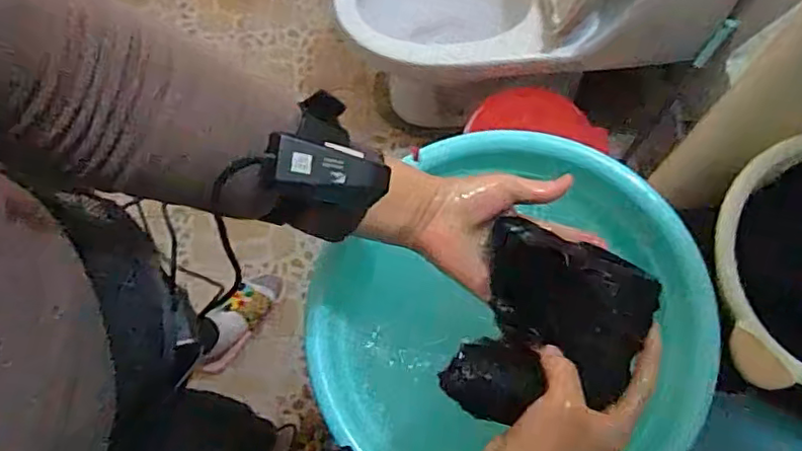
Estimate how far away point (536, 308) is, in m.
0.410
